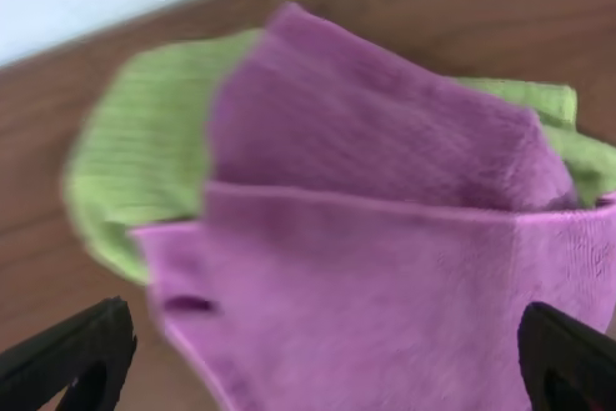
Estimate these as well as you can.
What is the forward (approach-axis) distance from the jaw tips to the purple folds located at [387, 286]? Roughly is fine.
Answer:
3 in
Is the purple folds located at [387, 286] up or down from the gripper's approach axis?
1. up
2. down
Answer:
2. down
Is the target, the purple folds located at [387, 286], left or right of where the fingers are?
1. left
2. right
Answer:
2. right
